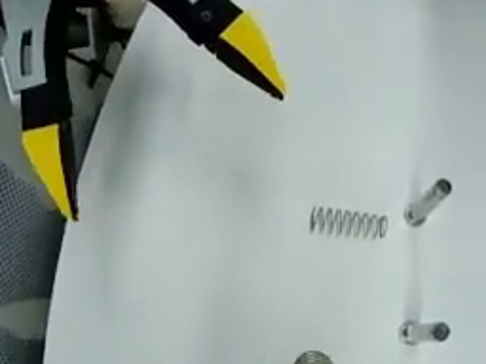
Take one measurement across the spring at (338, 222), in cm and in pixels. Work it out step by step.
Real size ≈ 5.5 cm
Opposite edges: (309, 218), (386, 230)
Apparent size = sqrt((386 - 309)^2 + (230 - 218)^2) = 78 px
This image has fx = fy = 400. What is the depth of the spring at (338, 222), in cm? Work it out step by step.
Depth = focal length * real size / apparent size = 400 * 5.5 / 78 = 28.2 cm
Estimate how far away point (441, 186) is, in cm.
23.1
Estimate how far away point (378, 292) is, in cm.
26.8
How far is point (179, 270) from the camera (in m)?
0.268
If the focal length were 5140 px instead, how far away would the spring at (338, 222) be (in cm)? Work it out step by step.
Depth = focal length * real size / apparent size = 5140 * 5.5 / 78 = 362.4 cm
